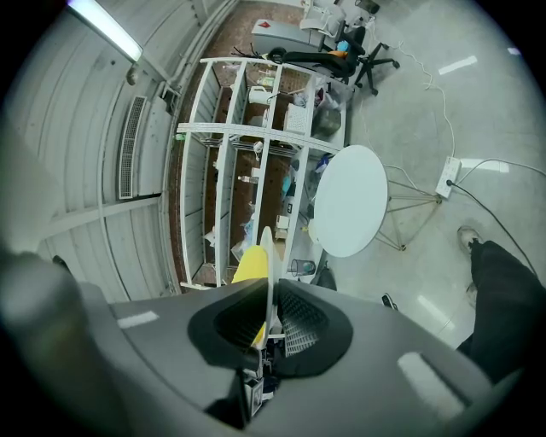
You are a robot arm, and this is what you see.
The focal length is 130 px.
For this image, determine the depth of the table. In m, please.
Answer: approx. 0.48 m
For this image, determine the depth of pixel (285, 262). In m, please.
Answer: approx. 1.56 m
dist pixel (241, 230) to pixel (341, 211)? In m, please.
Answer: approx. 1.74 m
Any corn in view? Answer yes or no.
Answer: no
